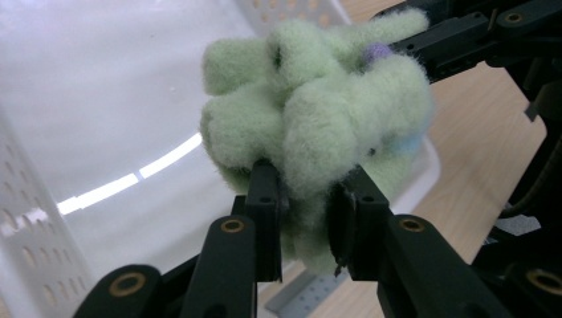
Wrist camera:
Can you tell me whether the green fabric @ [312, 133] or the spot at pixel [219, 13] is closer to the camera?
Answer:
The green fabric @ [312, 133].
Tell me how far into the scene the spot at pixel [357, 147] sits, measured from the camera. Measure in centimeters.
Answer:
8.0 cm.
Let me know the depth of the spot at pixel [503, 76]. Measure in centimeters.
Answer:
45.2 cm.
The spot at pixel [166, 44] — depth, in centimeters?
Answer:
22.3 cm.
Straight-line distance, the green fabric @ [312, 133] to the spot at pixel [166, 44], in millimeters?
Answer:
196 mm.
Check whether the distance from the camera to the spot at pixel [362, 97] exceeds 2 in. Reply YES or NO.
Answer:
YES.
